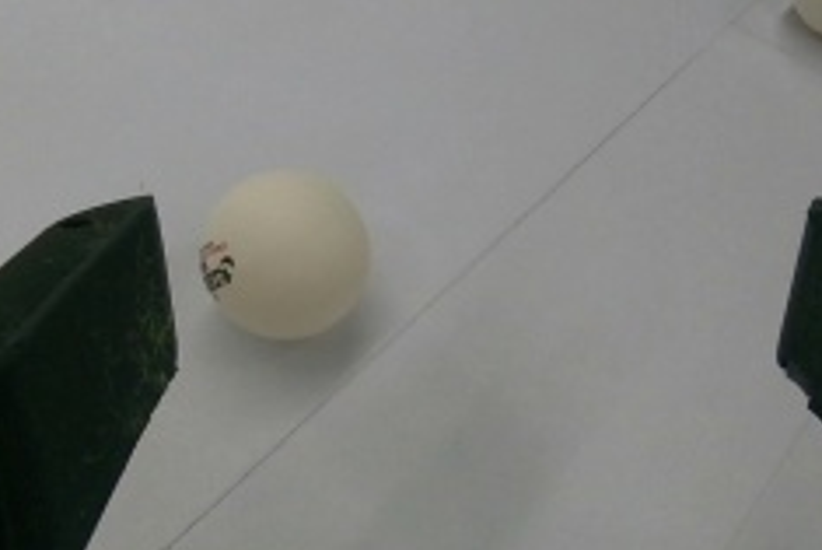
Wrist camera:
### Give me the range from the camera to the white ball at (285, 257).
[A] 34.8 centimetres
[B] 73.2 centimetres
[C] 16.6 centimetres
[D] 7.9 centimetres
C

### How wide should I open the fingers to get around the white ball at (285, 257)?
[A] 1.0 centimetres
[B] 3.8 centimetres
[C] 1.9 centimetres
B

